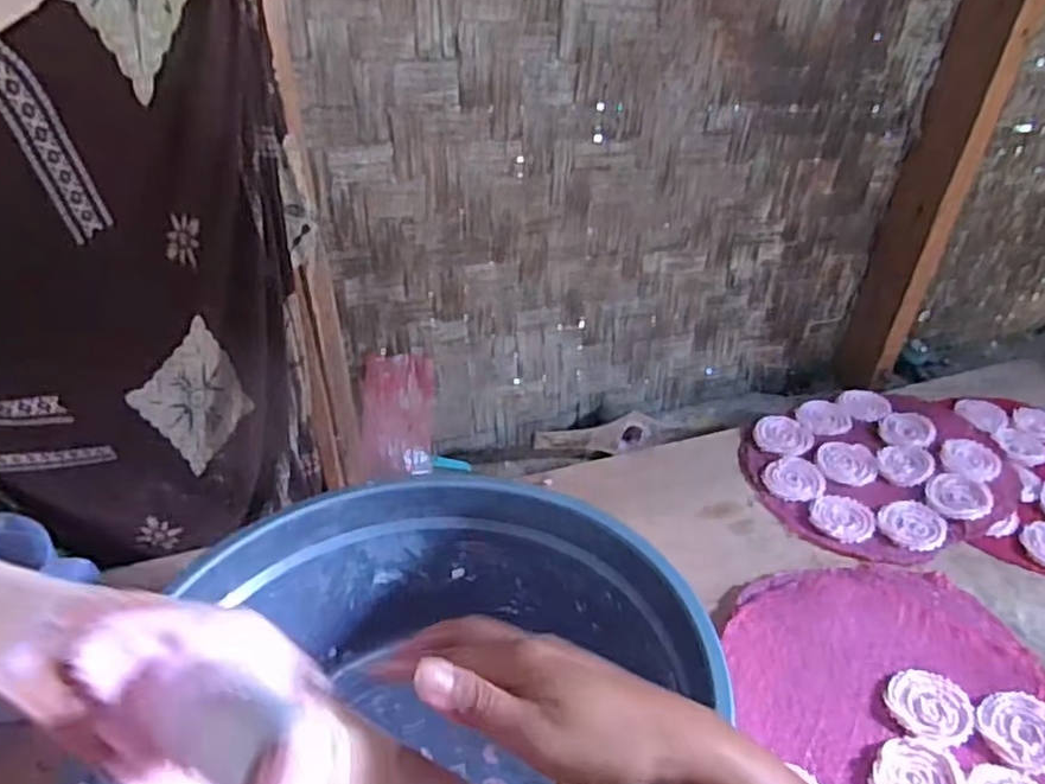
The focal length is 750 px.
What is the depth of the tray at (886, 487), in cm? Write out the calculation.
Edge pixels: (745, 430), (992, 521)
Real size ≈ 34.5 cm
Size in pixels = sqrt((992 - 745)^2 + (521 - 430)^2) = 263 px
Distance = focal length * real size / size in pixels = 750 * 34.5 / 263 = 98.4 cm
